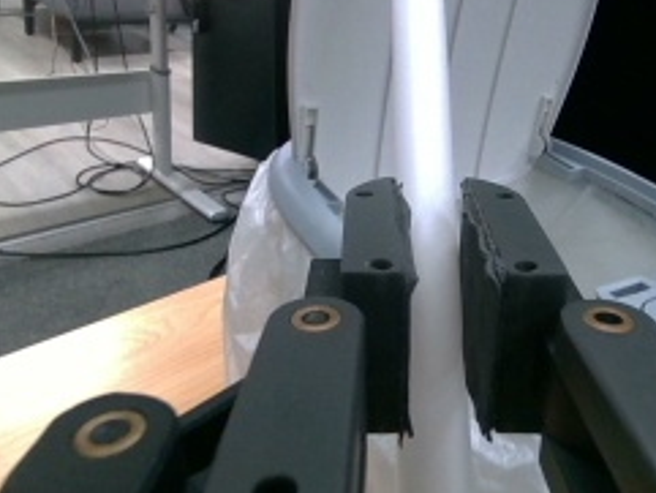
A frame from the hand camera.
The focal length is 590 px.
* **nearer to lens (pixel (x=589, y=129) / the stick):** The stick.
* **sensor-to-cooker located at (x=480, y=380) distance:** Can't see any cooker.
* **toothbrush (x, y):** Not found.
* **pixel (x=575, y=409) camera range:** 0.073m.
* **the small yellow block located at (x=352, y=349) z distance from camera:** Not in frame.
